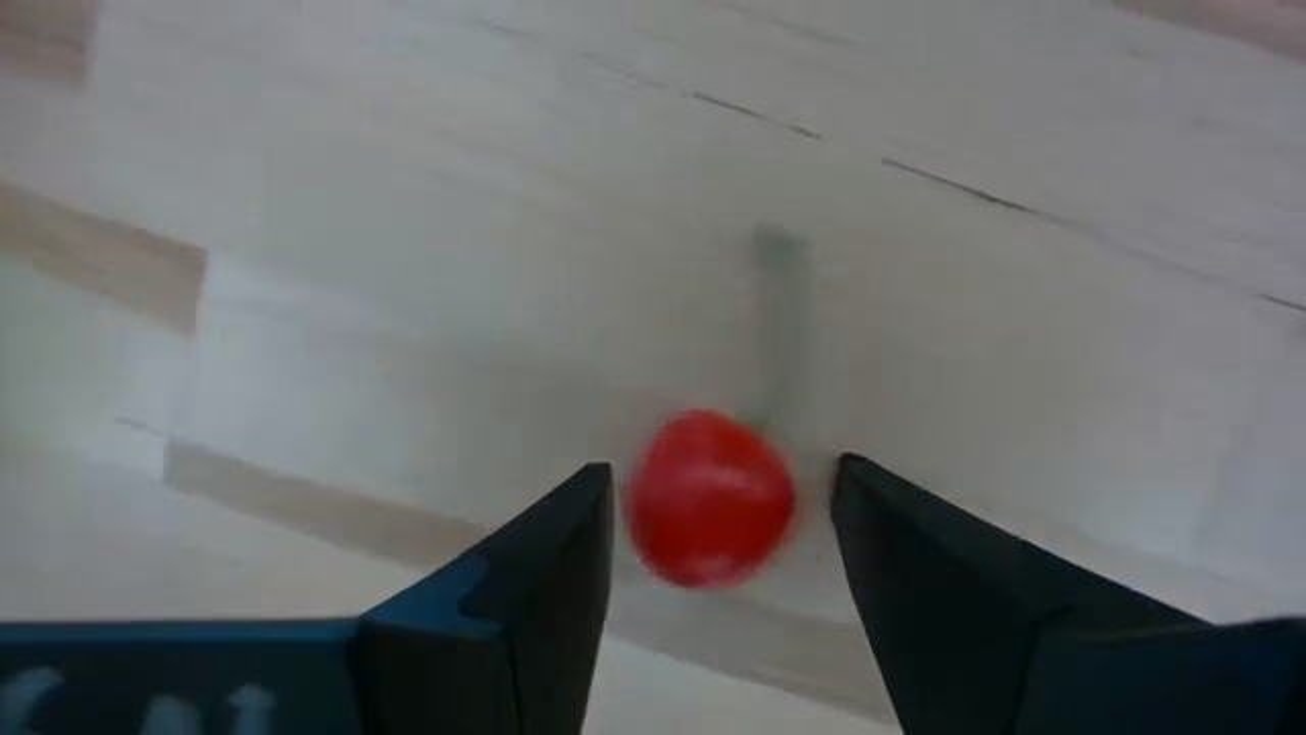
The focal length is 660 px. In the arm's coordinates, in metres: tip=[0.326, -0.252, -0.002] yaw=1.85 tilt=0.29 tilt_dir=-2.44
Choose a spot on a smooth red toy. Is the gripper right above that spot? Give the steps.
Smooth red toy: at (709, 497)
Where the gripper would land: (720, 489)
Gap right in the image ≈ -0.001 m
Gap up in the image ≈ 0.002 m
Image right, in the arm's axes = (cos(yaw), sin(yaw)) = (cos(1.85), sin(1.85)) = (-0.276, 0.961)
Image up, in the arm's axes = (-sin(yaw), cos(yaw)) = (-0.961, -0.276)
Move = gap right * image right + gap up * image up = -0.001 * (-0.276, 0.961) + 0.002 * (-0.961, -0.276) = (-0.002, -0.002) m
Goal = tip + move = (0.326, -0.252) + (-0.002, -0.002) = (0.324, -0.254) m
Length of the move = sqrt((-0.002)^2 + (-0.002)^2) = 0.003 m
Lined up (within 0.02 m)? 0.003 < 0.02, so yes
